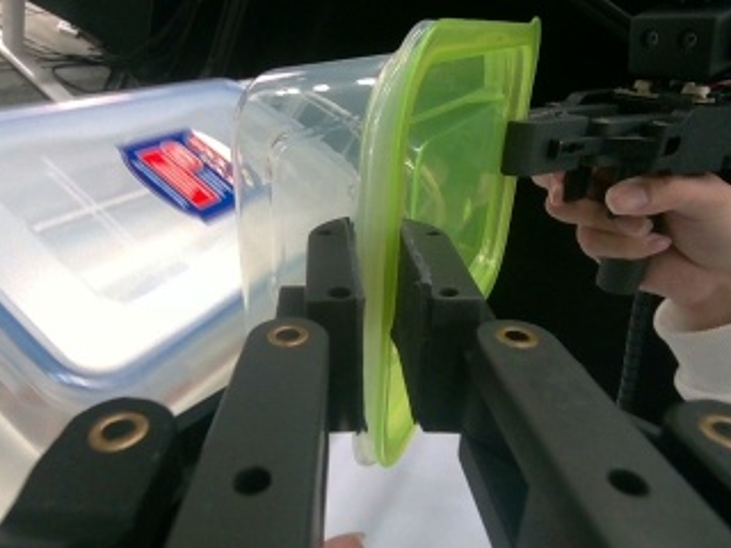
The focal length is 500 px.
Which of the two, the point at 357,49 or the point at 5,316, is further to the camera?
the point at 357,49

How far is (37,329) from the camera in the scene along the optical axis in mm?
138

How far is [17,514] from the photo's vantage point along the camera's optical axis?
0.047 meters

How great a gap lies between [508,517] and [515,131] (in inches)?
6.89

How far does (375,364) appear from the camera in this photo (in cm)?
10.9

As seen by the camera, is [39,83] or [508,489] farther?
[39,83]

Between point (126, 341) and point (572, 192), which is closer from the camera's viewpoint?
point (126, 341)

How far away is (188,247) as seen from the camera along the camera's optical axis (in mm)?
184

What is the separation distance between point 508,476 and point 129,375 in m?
0.114

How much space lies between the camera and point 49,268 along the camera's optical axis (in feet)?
0.502

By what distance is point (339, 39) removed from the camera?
1.480 metres

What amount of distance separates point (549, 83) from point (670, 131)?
1010 millimetres

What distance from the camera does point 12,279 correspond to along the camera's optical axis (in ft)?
0.473

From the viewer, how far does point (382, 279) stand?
0.104 m

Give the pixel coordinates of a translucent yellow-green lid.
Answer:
(446,160)

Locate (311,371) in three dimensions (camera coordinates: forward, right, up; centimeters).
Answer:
(6.8, -0.7, -1.3)

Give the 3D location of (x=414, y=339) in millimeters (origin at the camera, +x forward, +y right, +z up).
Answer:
(90, 9, -12)
